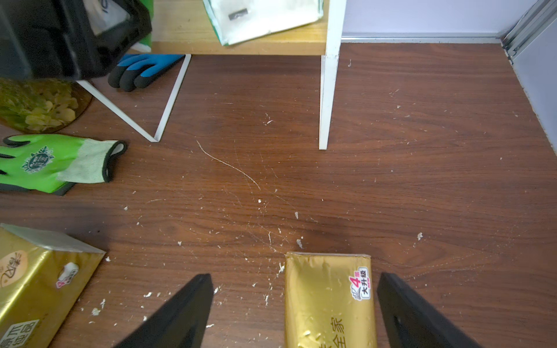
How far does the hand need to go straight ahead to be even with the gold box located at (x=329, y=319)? 3.6 cm
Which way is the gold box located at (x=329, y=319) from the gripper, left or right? right
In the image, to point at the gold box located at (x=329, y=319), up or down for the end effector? down
